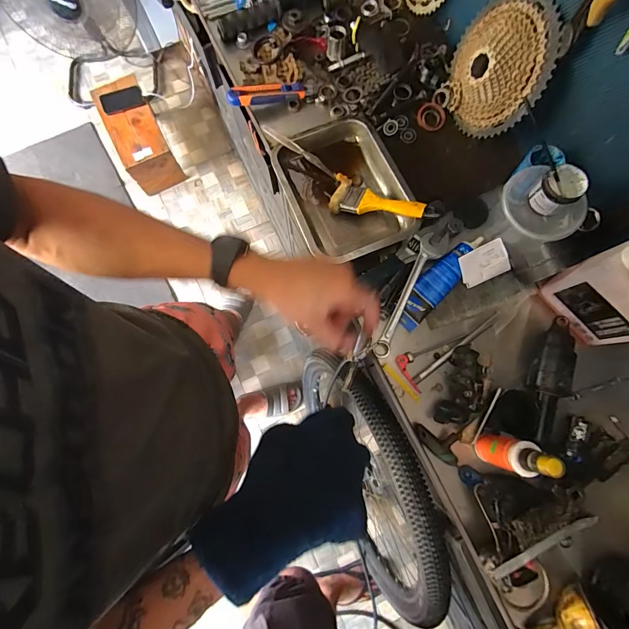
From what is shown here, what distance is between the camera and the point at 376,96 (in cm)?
66.0

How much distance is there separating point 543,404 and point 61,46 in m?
2.36

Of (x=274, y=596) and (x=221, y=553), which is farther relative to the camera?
(x=274, y=596)

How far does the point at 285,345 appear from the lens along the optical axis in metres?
1.48

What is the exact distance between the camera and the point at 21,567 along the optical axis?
0.612ft

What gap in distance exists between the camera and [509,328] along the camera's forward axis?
580 millimetres

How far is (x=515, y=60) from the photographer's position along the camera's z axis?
20.83 inches

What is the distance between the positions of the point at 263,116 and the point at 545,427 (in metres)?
0.73

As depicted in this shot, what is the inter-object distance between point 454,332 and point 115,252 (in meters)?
0.50

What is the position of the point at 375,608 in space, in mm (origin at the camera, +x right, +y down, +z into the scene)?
(219, 1049, 1250)

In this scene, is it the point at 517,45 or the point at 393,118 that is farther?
the point at 393,118

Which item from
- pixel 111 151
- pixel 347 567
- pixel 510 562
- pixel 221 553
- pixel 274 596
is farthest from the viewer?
pixel 111 151

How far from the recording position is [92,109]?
5.602 feet

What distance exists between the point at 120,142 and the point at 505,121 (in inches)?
57.54

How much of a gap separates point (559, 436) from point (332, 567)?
1.13m

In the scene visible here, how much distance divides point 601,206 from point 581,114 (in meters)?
0.14

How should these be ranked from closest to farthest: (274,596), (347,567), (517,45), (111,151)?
1. (517,45)
2. (274,596)
3. (347,567)
4. (111,151)

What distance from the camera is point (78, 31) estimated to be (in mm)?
1570

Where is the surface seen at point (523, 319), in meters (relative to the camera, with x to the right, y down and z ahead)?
(0.341, 0.008, 0.572)

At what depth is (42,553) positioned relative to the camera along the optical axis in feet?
0.66

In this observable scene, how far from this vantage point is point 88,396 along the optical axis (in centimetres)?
25.5

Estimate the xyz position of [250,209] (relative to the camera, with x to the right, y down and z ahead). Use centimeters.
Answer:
(-31.0, -50.7, 169.1)

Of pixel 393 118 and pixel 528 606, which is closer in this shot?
pixel 528 606
